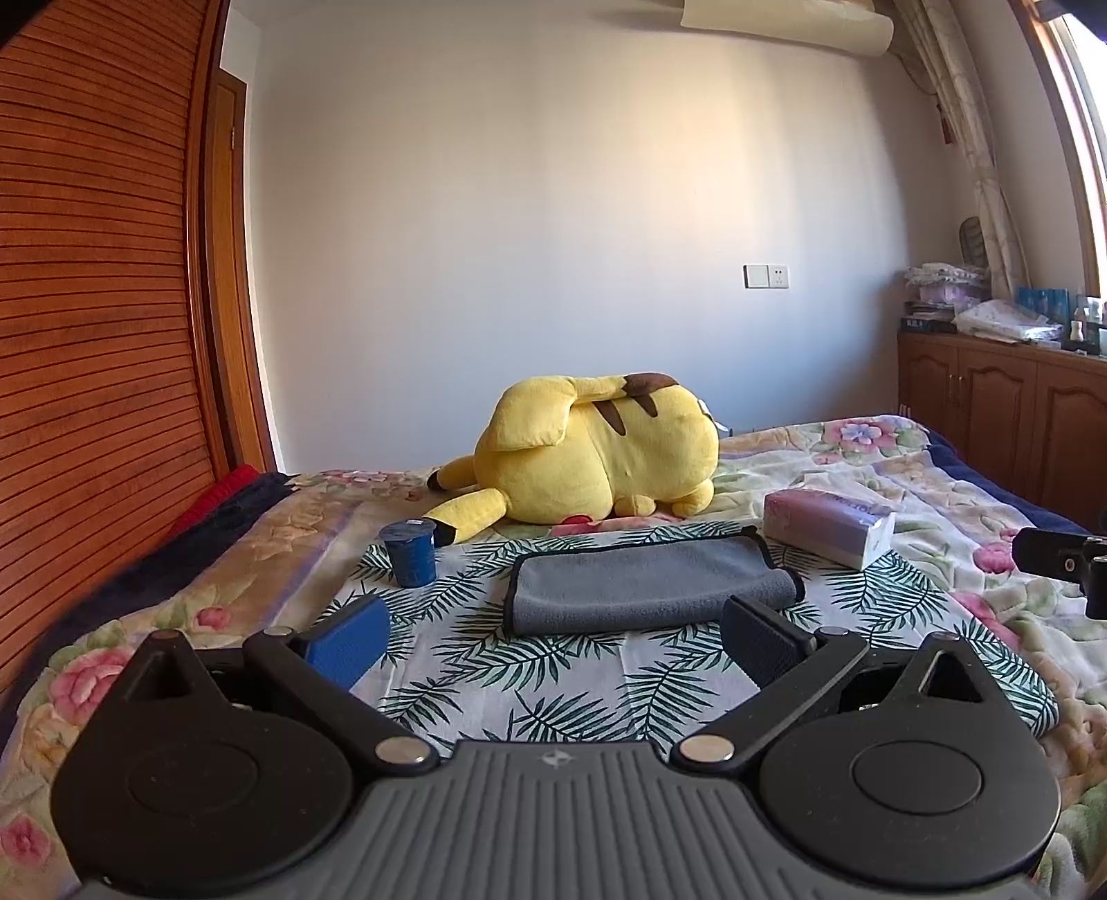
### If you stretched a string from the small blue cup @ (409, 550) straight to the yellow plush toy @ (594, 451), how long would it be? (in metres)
approx. 0.330 m

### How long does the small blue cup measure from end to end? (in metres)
approx. 0.081 m

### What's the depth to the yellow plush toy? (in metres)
approx. 0.775 m

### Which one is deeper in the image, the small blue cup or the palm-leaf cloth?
the small blue cup

